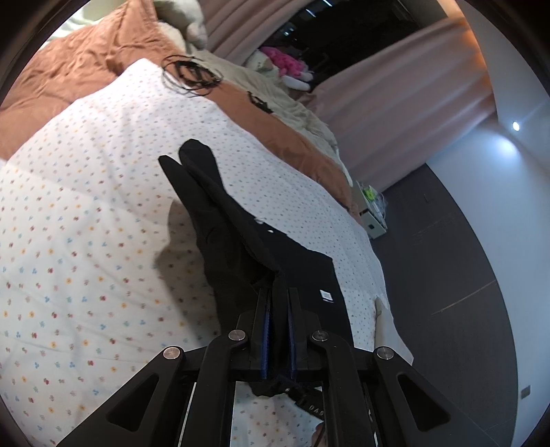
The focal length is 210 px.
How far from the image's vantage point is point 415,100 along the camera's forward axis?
3.941ft

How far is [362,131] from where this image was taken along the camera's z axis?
151.3 centimetres

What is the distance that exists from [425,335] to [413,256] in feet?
2.302

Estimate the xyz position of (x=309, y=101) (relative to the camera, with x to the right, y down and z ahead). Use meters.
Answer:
(0.246, -1.024, 1.346)

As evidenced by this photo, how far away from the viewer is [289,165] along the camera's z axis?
0.825 m

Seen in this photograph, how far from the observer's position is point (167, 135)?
1.475 ft

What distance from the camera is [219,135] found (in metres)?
0.600

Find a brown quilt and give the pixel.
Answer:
[86, 62]

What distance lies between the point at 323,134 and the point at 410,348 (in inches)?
67.64

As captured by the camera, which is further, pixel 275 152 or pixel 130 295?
pixel 275 152

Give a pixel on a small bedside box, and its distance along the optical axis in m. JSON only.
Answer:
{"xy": [373, 220], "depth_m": 1.740}

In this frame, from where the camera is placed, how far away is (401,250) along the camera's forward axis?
5.597 feet

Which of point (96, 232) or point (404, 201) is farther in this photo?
point (404, 201)

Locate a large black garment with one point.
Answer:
(220, 213)

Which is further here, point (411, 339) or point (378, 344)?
point (411, 339)

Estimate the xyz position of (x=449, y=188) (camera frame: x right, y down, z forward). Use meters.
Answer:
(1.603, -0.464, 1.450)

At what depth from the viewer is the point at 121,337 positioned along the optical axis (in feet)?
0.643

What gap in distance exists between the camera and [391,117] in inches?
53.99

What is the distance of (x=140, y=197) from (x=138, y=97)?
37.8 centimetres

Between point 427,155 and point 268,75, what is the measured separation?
1.621 meters

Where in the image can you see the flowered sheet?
[86, 206]
